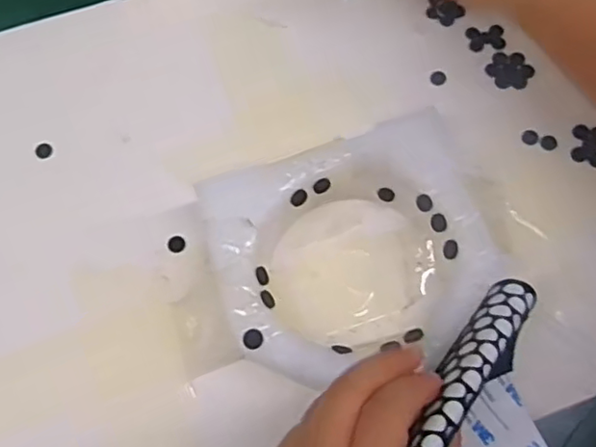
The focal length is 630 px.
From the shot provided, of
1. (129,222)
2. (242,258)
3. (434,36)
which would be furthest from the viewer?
(434,36)

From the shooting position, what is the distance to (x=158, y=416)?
0.334 metres

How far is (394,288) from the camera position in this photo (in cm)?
36.0

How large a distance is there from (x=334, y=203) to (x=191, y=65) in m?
0.157

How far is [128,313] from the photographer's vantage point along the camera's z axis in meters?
0.357

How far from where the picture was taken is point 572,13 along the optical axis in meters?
0.349

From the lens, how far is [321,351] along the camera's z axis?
318 mm

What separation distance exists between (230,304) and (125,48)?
22.0cm

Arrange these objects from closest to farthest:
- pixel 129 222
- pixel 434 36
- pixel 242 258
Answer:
pixel 242 258
pixel 129 222
pixel 434 36

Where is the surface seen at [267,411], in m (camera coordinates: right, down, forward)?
(-0.016, 0.100, 0.333)

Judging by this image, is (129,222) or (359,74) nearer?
(129,222)

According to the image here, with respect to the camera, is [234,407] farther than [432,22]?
No

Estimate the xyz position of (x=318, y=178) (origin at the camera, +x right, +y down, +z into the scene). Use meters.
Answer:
(0.011, -0.025, 0.349)

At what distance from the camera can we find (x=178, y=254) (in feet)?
1.210

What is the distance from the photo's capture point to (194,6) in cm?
44.0

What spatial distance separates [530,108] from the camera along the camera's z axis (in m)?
0.401

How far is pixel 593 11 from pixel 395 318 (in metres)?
0.200

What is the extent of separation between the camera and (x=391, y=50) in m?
0.426

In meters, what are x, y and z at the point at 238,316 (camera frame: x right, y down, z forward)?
(-0.030, 0.047, 0.320)

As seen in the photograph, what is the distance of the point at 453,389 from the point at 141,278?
0.195 m

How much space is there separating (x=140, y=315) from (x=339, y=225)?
0.415ft

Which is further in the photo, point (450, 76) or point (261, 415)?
point (450, 76)

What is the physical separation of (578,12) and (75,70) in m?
0.323
